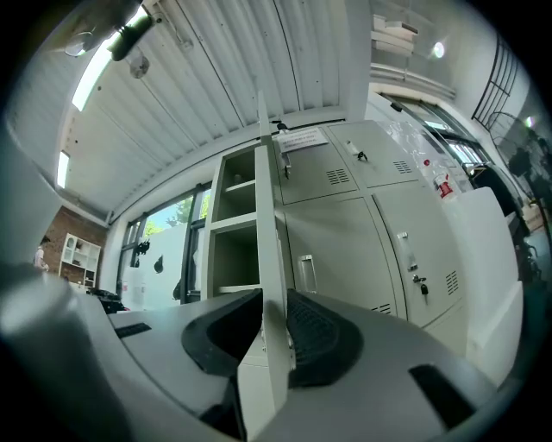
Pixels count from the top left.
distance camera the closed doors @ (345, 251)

33 centimetres

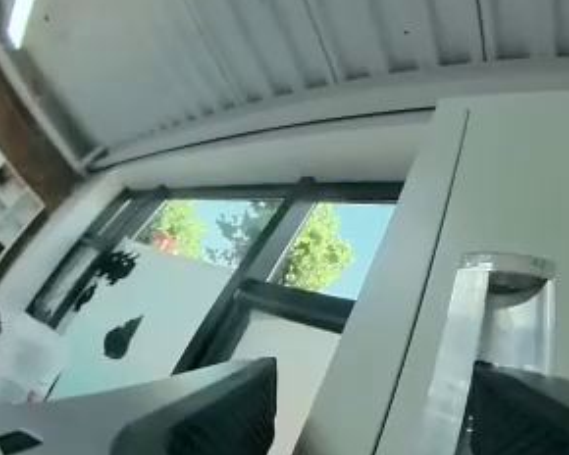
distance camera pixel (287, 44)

140 centimetres

